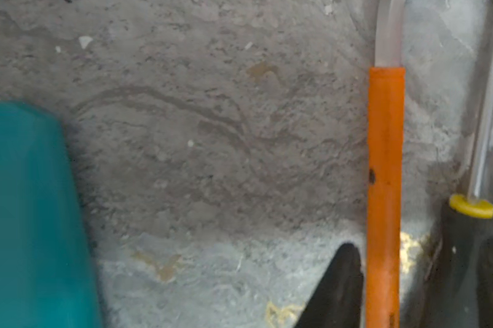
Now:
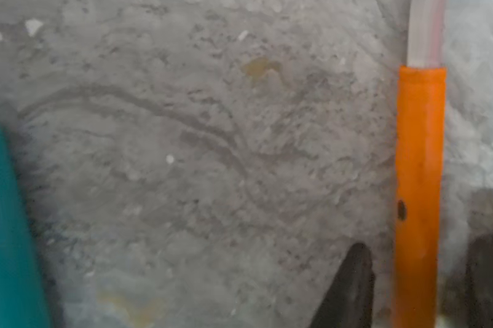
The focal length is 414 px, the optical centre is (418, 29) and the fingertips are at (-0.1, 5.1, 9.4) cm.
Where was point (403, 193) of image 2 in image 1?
[373, 163]
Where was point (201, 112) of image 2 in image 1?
[215, 106]
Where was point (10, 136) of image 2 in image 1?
[65, 127]
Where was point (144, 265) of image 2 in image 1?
[169, 229]
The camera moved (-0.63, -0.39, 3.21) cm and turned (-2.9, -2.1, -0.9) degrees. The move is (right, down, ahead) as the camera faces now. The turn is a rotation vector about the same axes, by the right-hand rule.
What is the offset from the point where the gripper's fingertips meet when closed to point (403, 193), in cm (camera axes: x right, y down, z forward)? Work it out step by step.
Match in image 1: (373, 163)
Lens distortion: small
Without the rotation = (373, 163) rotated by (2.9, 2.1, 0.9) degrees = (387, 139)
Shift in y = 139 - 193 = -54 px
Pixels from centre = 139 - 29 = 110 px
Depth = (focal length * move down - pixels from centre * move ahead) / shift = (414 * (-0.39) - 110 * 3.21) / (-54) = (-161.46 - 353.1) / (-54) = -514.56 / (-54) = 9.5 cm
Right of the camera ~ -0.3 cm
Down from the camera ~ 3.5 cm
Offset = (right, down, depth) - fingertips = (-0.3, 3.5, 9.5) - (-0.1, 5.1, 9.4) = (-0.2, -1.6, 0.1) cm
Between the fingers? maybe
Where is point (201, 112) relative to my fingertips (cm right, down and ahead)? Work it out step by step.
Match in image 1: (215, 106)
Lens distortion: small
Without the rotation = (215, 106) rotated by (2.9, 2.1, 0.9) degrees = (234, 80)
Shift in x = 234 - 201 = 33 px
Pixels from centre = 234 - 418 = -184 px
Depth = (focal length * move right - pixels from centre * move ahead) / shift = (414 * (-0.63) - (-184) * 3.21) / 33 = (-260.82 - (-590.64)) / 33 = 329.82 / 33 = 10.0 cm
Right of the camera = (x - centre x) * depth / focal length = (201 - 418) * 10.0 / 414 = -5.2 cm
Down from the camera = (y - centre y) * depth / focal length = (112 - 29) * 10.0 / 414 = 2.0 cm
Offset = (right, down, depth) - fingertips = (-5.2, 2.0, 10.0) - (-0.1, 5.1, 9.4) = (-5.1, -3.1, 0.6) cm
Between the fingers? no
